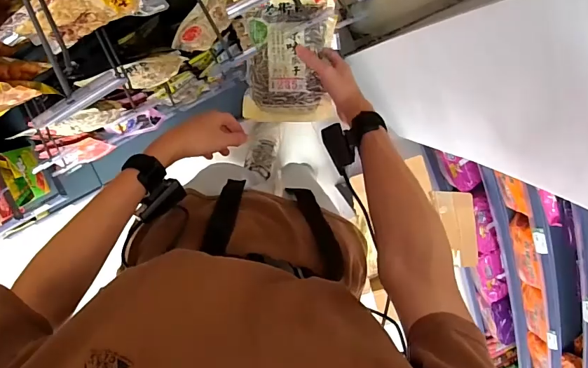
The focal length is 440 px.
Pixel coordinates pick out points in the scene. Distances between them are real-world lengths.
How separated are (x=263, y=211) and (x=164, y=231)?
13.3 cm

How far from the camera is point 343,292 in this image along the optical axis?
43.4 centimetres

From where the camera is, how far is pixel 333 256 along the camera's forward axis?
560 millimetres

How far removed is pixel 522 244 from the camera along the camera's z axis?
108.1 cm

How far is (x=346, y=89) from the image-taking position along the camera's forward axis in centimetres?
62.9

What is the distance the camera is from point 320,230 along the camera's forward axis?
0.599 meters

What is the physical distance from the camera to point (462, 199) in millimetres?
1160

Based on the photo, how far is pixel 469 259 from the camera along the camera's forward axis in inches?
47.18

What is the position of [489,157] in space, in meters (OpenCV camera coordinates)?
(0.340, -0.046, 0.691)

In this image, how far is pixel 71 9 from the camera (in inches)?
15.63

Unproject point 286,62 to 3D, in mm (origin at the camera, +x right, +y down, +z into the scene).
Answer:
(-7, -190, 669)

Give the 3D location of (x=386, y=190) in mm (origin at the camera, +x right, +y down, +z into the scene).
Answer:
(108, 7, 496)

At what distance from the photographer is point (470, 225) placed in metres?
1.169
